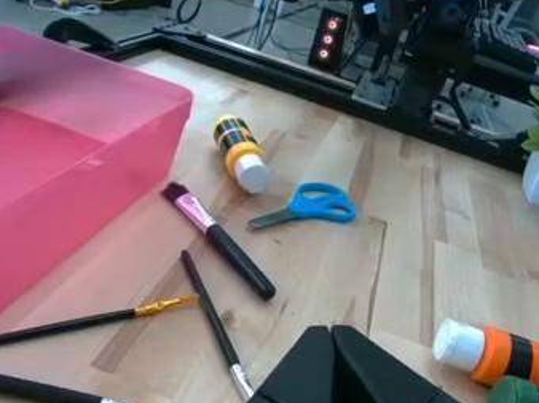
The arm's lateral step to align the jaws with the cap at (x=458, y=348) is 9.2 centimetres to the right.
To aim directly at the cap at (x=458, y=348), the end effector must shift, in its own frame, down.
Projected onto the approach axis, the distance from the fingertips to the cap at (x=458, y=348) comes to 17.1 centimetres.
